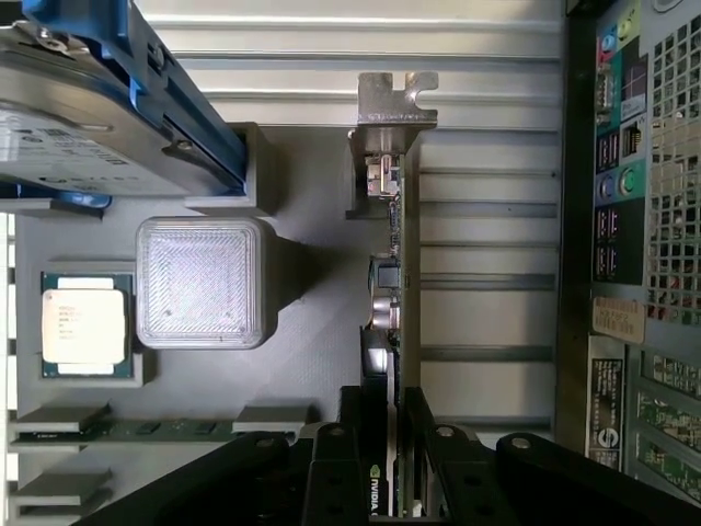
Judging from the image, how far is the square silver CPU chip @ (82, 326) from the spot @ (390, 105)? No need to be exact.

My estimate is 186 mm.

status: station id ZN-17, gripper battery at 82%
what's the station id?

it's ZN-17

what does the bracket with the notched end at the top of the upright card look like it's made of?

silver-coloured metal

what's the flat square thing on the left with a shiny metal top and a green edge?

it's a computer processor chip.

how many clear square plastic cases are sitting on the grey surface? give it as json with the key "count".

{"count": 1}

